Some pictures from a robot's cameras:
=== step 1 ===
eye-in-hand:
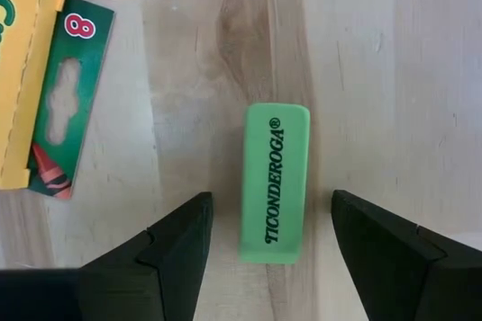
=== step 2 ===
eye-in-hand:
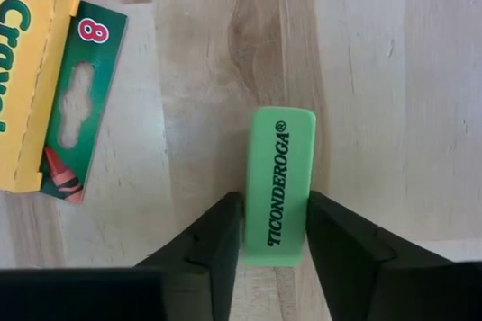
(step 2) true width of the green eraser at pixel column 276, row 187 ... 0.021 m.
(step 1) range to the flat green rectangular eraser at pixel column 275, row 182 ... 0.099 m.
